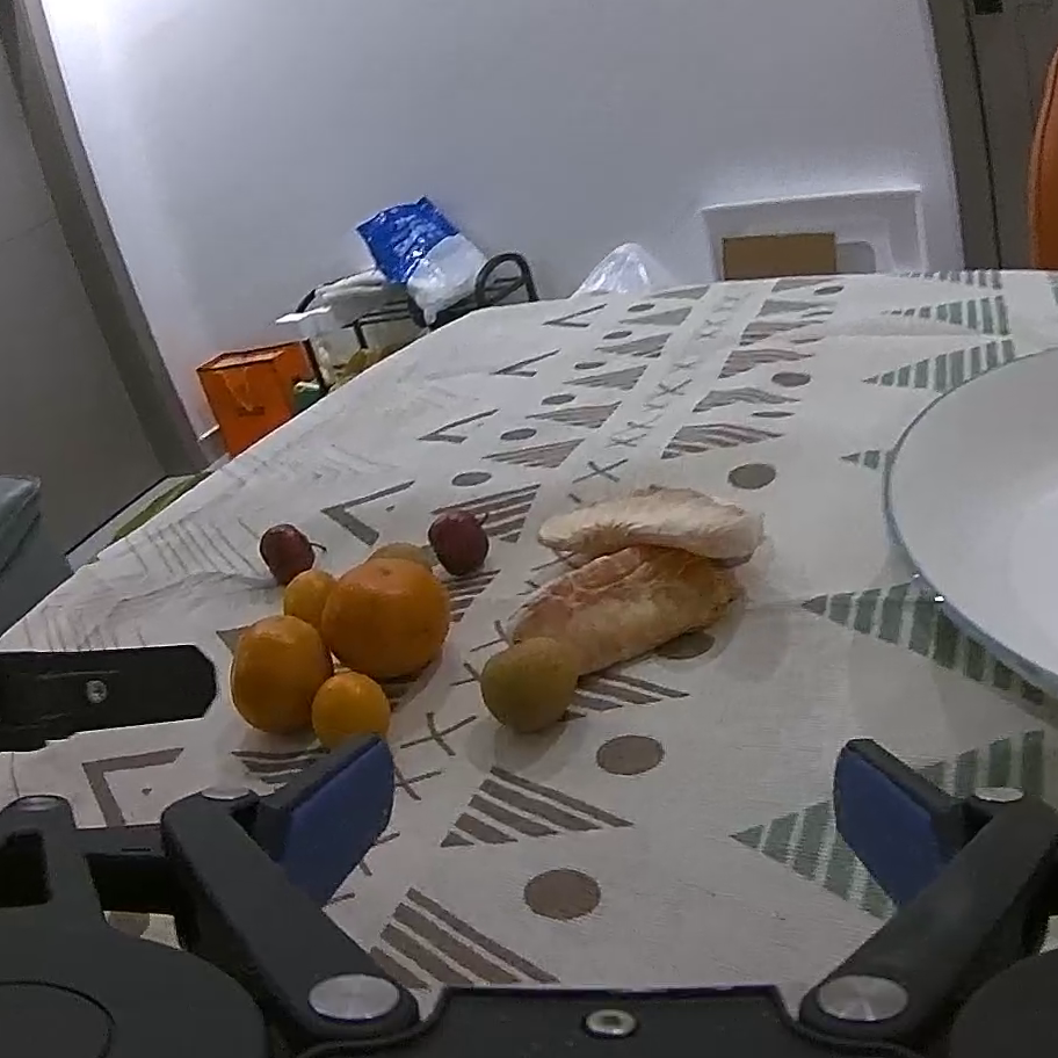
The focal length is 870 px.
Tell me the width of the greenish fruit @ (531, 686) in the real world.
1.1 inches.
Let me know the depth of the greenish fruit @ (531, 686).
9.5 inches.
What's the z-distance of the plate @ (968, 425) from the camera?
10.8 inches.
